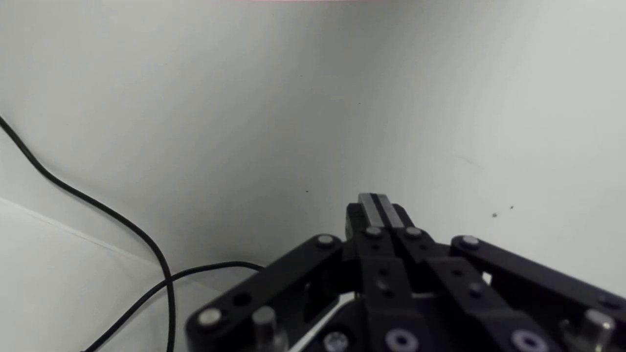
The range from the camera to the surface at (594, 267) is 0.369 metres.
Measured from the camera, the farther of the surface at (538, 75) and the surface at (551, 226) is the surface at (551, 226).
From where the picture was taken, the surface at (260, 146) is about 0.376 metres away.
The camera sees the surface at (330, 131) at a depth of 0.359 metres.
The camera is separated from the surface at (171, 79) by 0.364 metres.
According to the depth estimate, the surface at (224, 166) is 0.391 metres from the camera.
